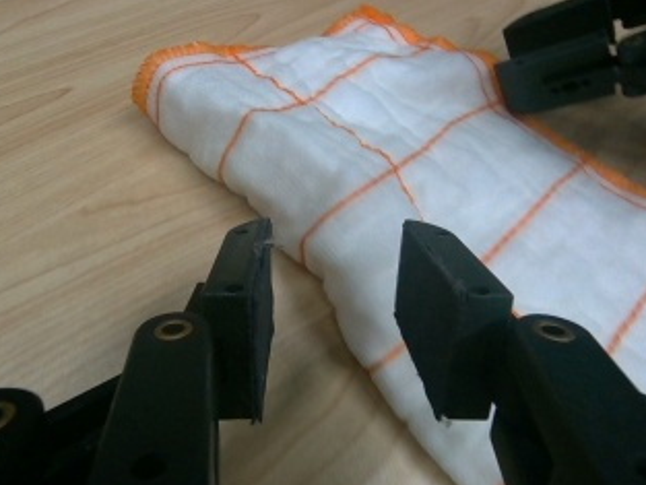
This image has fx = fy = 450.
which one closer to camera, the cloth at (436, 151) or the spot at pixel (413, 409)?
The spot at pixel (413, 409) sits closer.
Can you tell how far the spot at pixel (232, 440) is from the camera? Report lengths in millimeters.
It's about 117 millimeters away.
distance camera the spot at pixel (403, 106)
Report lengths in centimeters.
Roughly 18.4 centimeters from the viewpoint.
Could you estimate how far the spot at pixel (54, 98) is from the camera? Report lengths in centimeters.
About 16.8 centimeters.
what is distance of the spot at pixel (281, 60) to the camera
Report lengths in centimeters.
17.5 centimeters.
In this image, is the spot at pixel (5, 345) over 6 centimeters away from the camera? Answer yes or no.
yes
